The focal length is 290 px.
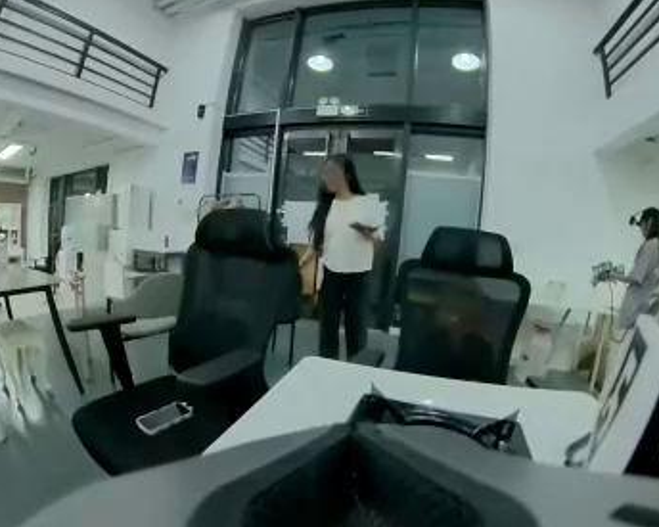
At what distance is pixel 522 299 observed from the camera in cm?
95.5

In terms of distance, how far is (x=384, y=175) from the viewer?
3339 mm

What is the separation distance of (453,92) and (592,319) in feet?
9.759

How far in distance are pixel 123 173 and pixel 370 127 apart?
13.061 ft

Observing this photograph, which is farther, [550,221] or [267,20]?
[267,20]

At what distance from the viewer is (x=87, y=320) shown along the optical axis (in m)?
0.779

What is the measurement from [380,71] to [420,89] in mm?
578

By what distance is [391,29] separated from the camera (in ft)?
10.708

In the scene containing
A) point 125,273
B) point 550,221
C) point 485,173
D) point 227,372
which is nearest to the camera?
point 227,372

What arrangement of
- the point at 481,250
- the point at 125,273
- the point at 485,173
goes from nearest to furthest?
the point at 481,250 < the point at 485,173 < the point at 125,273

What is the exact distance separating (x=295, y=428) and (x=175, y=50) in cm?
552.6

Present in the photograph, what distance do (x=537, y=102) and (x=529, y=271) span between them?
1.858 metres

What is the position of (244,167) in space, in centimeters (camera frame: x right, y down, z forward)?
(-120.3, -135.2, 395.2)

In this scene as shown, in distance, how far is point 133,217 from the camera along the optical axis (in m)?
3.823

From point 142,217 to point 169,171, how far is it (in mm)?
792

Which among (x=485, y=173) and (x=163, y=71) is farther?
(x=163, y=71)

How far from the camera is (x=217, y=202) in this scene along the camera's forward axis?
143.81 inches

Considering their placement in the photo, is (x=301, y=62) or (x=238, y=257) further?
(x=301, y=62)

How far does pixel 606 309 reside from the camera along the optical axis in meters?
2.005

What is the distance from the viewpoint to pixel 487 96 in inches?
113.83

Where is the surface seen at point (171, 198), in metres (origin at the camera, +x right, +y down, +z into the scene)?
(-2.267, -0.950, 3.900)

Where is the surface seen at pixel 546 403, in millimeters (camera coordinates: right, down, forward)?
(450, 289, 466)

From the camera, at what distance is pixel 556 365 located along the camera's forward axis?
2271 millimetres
